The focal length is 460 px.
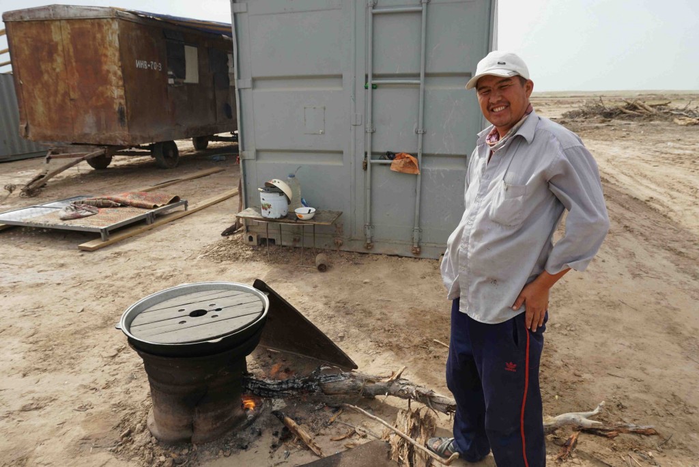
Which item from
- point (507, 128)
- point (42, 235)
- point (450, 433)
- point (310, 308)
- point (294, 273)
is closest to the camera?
point (507, 128)

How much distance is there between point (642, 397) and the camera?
119 inches

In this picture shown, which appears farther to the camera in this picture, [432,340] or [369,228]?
[369,228]

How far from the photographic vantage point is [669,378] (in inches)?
127

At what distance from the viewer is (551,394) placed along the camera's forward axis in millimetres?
3076

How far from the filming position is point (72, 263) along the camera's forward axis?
534cm

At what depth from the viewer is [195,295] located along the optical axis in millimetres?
2881

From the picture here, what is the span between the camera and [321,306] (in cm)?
432

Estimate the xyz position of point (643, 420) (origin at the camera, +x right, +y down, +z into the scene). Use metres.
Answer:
(1.80, 1.15, 2.79)

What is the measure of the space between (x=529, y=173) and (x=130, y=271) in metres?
4.66

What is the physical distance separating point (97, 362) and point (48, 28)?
871cm

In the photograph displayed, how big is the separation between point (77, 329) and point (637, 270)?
5719mm

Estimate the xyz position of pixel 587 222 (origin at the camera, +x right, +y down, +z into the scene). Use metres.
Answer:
(0.88, -0.04, 1.68)

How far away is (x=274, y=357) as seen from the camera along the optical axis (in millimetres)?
3504

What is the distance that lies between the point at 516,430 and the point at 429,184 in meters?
3.38

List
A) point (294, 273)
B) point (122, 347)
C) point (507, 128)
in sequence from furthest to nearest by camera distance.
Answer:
point (294, 273) → point (122, 347) → point (507, 128)

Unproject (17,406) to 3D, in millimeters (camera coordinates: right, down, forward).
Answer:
(-2129, 1109, 2926)

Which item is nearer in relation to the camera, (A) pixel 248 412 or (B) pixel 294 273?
(A) pixel 248 412

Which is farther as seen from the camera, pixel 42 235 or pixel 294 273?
pixel 42 235

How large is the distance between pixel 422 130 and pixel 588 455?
3343 millimetres

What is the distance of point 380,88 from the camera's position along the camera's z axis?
491 centimetres

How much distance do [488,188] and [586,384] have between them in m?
2.07

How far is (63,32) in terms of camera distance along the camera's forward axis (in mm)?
9109
